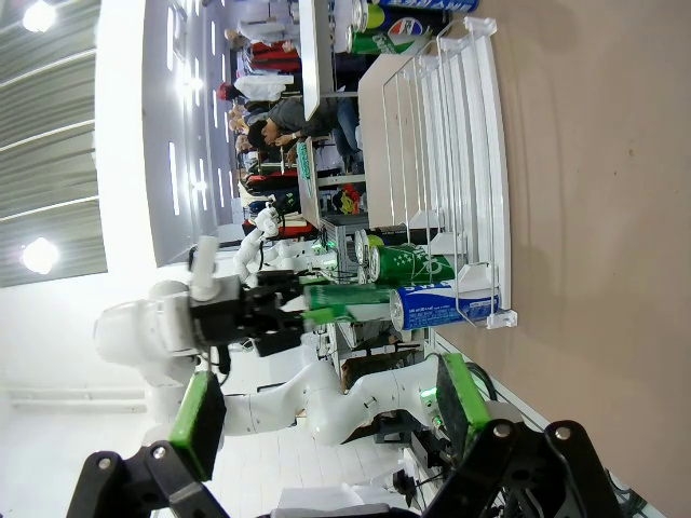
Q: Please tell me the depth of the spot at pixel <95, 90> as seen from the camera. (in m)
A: 3.84 meters.
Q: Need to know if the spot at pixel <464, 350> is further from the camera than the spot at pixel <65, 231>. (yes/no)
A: no
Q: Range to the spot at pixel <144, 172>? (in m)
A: Its depth is about 4.15 meters.
